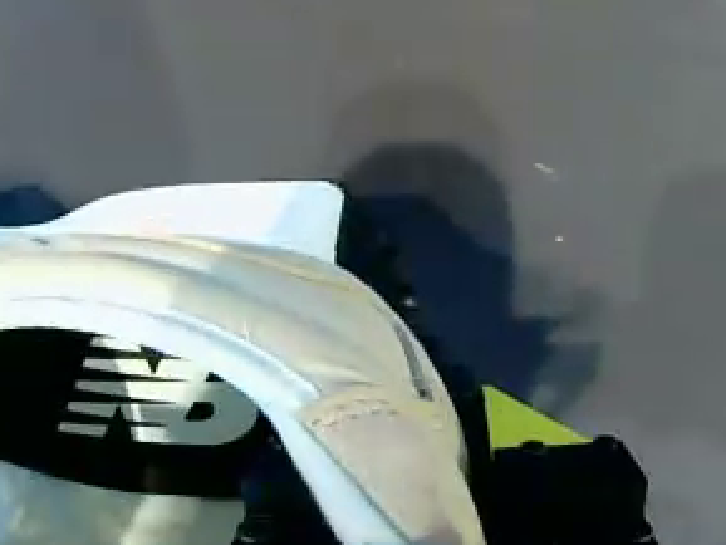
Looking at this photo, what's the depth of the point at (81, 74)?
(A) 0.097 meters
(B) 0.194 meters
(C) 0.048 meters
B
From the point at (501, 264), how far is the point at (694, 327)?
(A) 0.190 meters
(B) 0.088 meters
B
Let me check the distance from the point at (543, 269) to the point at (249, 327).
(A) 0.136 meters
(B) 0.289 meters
A
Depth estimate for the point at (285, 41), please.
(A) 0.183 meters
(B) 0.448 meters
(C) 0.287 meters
A
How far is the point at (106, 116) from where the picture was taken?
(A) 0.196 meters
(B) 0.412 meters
A
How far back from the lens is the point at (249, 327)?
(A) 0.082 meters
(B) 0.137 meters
A
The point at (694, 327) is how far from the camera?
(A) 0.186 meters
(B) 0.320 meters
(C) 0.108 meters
A
